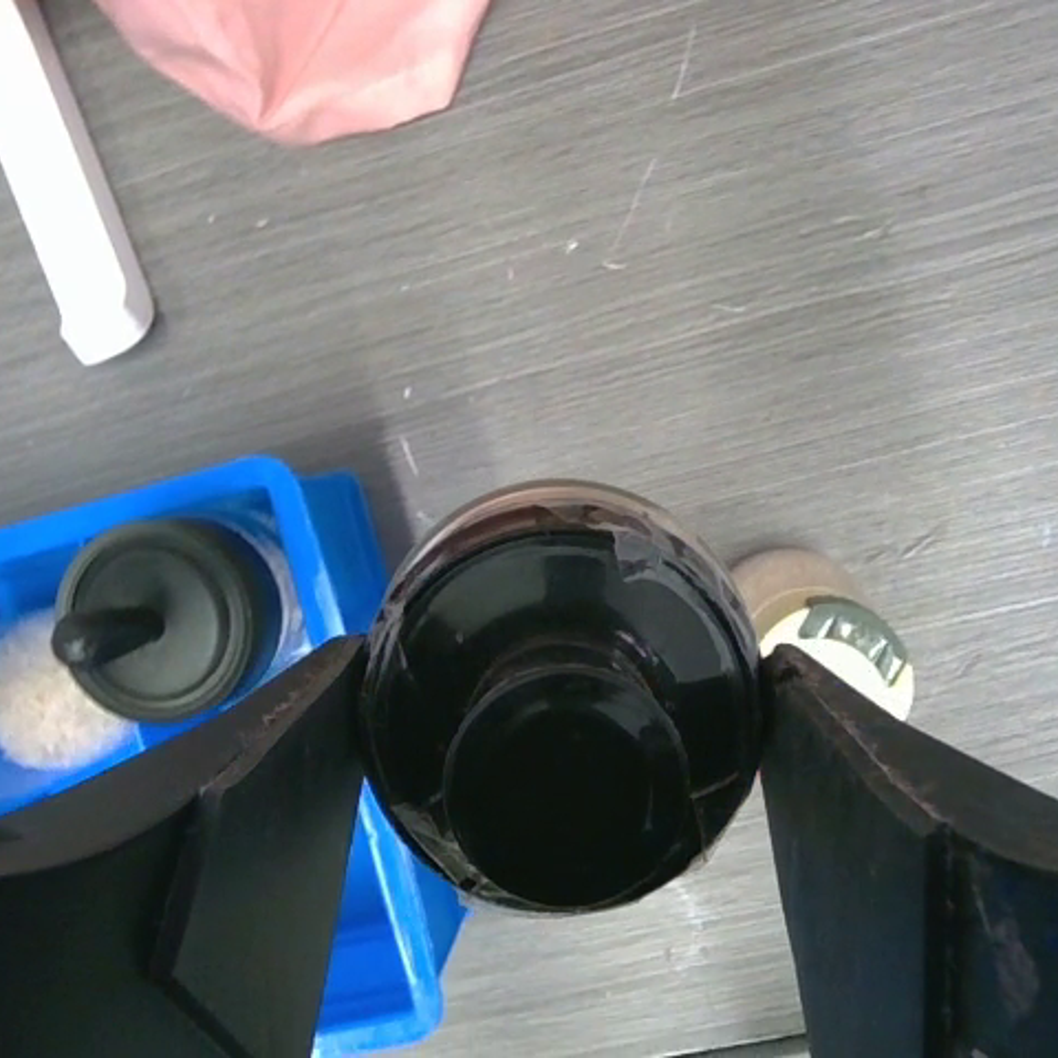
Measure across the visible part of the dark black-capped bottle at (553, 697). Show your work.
True size ≈ 5.3 cm
Endpoints: (362, 697), (759, 697)
Size in pixels = 759 − 362 = 397 px
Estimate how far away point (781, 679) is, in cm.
12.9
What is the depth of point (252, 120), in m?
0.360
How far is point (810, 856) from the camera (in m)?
0.113
